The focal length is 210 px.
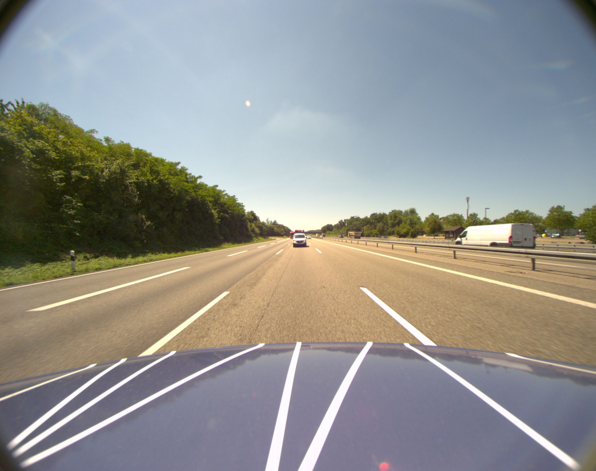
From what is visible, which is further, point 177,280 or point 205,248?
point 205,248

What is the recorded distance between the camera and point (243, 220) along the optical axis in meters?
54.8

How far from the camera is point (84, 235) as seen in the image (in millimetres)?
14272

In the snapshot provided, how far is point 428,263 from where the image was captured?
10634 mm

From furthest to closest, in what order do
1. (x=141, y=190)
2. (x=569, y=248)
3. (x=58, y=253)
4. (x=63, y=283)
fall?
(x=141, y=190), (x=569, y=248), (x=58, y=253), (x=63, y=283)

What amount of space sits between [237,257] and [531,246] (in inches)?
858

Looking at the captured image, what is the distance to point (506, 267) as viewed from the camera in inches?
364

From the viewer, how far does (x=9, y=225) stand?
37.2 feet

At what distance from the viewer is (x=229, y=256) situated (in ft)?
56.7

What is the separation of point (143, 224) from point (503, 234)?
3086 centimetres

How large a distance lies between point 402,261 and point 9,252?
20.2 m

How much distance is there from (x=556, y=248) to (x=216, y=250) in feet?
98.6

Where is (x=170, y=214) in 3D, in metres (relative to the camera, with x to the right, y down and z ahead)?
(-16.87, -3.03, 27.41)

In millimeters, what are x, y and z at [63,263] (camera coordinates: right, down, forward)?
(-12547, 1372, 11129)

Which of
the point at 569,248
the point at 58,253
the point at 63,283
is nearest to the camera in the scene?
the point at 63,283

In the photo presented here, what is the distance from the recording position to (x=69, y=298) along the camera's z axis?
239 inches

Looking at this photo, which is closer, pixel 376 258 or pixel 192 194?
pixel 376 258

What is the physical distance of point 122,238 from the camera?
16707 mm

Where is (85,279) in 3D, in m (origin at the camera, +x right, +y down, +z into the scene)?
(-9.11, 1.77, 8.92)

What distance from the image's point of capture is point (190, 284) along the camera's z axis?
7571 mm

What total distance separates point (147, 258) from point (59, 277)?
7018 millimetres

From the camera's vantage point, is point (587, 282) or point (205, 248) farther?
point (205, 248)

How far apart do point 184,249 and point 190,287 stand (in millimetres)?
18283
